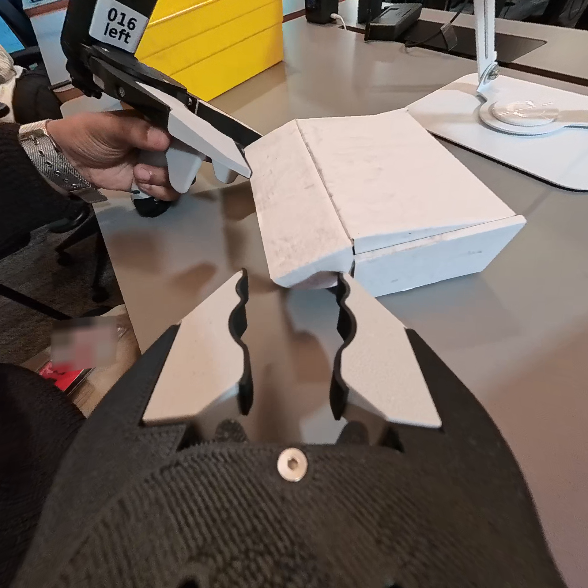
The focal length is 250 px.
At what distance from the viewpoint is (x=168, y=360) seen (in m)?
0.08

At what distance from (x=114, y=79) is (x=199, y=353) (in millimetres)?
208

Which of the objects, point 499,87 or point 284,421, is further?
point 499,87

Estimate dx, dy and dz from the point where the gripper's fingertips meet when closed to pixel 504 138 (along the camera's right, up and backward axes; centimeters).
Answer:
(22.7, 15.3, -11.3)

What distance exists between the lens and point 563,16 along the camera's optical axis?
4.407 ft

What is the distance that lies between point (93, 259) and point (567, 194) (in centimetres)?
168.6

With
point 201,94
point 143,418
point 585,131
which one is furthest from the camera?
point 201,94

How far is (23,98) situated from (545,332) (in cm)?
118.5

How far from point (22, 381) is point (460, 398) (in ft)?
1.14

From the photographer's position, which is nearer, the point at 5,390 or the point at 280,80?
the point at 5,390

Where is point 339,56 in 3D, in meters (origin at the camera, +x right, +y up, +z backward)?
(0.083, 0.436, -0.453)

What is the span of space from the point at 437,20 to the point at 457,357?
68.9 cm

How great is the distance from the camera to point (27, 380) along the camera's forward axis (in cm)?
23.4

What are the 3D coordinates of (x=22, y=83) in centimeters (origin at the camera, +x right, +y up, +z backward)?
(-75.9, 59.0, -69.0)

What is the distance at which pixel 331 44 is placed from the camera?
19.24 inches

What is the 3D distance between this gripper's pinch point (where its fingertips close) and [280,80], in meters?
0.45

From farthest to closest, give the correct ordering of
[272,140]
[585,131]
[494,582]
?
[585,131] > [272,140] > [494,582]

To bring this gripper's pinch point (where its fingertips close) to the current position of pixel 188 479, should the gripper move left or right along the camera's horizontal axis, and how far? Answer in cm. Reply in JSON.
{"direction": "left", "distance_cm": 2.0}

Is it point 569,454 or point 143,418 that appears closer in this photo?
point 143,418

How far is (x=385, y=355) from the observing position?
0.261 ft

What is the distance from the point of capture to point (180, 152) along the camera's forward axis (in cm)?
19.1

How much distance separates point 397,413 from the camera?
0.06 meters

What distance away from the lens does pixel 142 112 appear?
17.6 cm

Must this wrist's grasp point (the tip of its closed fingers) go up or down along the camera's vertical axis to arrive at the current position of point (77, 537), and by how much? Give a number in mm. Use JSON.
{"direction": "down", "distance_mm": 57}

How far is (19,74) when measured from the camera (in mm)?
714

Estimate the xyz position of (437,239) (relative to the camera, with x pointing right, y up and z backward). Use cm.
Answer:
(8.5, 3.2, -14.6)

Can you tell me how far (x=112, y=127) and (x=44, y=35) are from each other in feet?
3.90
